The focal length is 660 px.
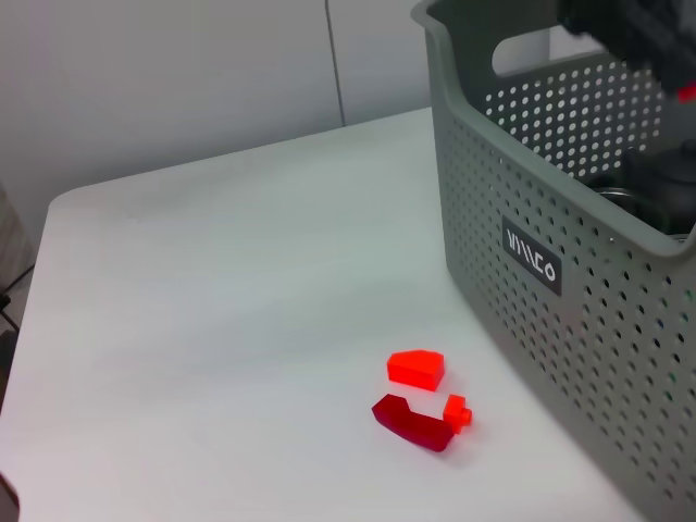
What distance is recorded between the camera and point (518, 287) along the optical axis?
13.93 inches

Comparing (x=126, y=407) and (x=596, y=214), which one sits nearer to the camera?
(x=596, y=214)

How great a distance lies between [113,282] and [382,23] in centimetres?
41.7

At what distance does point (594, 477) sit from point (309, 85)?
0.56 meters

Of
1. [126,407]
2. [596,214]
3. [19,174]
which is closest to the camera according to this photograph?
[596,214]

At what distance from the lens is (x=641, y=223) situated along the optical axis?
9.62 inches

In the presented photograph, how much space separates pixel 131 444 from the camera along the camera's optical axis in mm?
409

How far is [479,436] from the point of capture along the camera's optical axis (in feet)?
1.24

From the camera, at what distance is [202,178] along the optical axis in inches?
27.99

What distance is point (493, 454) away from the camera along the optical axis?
0.36m

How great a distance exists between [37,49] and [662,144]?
1.999 feet

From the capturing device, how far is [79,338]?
19.88 inches

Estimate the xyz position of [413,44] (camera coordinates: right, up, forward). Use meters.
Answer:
(0.069, 0.257, 0.773)

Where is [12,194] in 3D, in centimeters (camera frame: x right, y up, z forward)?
(-38.9, 7.9, 75.5)

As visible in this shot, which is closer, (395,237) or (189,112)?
(395,237)

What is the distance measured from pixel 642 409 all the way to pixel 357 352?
20.5 centimetres

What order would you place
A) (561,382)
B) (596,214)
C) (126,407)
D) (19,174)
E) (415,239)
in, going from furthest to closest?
(19,174)
(415,239)
(126,407)
(561,382)
(596,214)

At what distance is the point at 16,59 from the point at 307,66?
0.995ft

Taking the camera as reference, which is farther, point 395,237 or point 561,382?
point 395,237

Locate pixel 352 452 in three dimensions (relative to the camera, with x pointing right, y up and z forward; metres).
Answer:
(-0.001, -0.109, 0.379)

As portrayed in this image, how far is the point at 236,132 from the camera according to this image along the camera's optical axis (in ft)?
2.55

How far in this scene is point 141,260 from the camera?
588 millimetres

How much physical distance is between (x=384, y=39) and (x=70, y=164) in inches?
15.18
